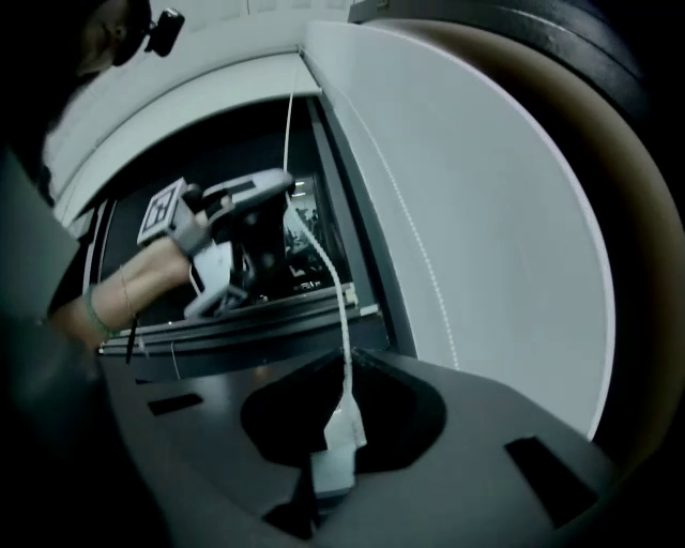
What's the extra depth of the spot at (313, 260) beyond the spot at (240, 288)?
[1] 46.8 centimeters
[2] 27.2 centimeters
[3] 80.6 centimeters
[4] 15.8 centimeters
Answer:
[4]
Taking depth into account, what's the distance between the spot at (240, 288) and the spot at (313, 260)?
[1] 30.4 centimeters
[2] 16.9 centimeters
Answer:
[2]
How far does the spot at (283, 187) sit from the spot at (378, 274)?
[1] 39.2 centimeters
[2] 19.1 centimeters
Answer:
[2]
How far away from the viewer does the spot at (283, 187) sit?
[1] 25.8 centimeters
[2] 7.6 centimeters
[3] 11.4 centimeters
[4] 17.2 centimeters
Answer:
[4]
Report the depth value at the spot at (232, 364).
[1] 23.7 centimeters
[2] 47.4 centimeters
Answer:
[1]
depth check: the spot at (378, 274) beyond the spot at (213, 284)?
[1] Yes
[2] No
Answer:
[1]
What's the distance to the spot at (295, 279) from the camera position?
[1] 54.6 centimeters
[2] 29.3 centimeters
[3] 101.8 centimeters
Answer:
[2]
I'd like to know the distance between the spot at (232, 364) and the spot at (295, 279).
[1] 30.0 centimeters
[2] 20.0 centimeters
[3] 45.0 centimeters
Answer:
[2]
